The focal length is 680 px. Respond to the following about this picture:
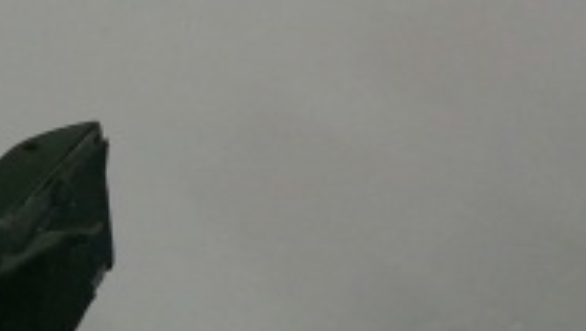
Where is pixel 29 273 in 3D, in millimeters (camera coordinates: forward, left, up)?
(75, 28, -11)

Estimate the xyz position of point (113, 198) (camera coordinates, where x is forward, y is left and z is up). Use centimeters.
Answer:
(19.9, 5.2, -0.9)

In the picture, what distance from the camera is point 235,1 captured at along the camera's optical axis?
0.726 feet

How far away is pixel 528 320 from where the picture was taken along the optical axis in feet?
0.515

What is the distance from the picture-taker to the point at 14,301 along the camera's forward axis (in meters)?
0.072

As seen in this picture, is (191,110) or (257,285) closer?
(257,285)

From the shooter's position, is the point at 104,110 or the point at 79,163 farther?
the point at 104,110

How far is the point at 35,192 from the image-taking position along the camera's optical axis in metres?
0.079

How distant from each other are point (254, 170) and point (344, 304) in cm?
4.6

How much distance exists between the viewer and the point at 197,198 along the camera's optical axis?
0.192m

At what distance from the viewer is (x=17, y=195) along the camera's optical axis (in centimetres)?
7.8

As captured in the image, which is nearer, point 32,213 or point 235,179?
point 32,213

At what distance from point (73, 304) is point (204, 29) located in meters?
0.146

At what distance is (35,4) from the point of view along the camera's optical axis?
0.243 m

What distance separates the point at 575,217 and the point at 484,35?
2.32 inches

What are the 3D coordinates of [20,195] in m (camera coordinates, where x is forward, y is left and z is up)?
(0.077, 0.031, -0.003)

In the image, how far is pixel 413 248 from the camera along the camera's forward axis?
17.1 centimetres

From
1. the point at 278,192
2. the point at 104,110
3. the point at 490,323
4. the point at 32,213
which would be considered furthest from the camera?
the point at 104,110

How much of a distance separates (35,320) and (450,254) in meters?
0.113

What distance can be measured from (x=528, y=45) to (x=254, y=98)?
8.1 cm

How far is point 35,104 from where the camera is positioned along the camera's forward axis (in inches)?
8.73

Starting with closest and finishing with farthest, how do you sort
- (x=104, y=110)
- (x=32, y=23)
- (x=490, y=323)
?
(x=490, y=323), (x=104, y=110), (x=32, y=23)

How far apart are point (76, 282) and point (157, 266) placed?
0.330 ft
